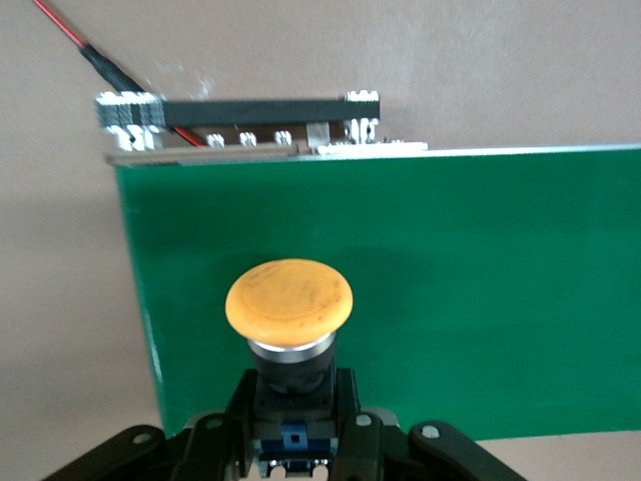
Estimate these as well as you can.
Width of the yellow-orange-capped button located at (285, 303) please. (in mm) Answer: Roughly 40 millimeters
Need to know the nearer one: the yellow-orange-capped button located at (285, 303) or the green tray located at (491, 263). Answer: The yellow-orange-capped button
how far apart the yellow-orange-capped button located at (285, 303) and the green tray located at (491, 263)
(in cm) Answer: Roughly 10.5 centimeters
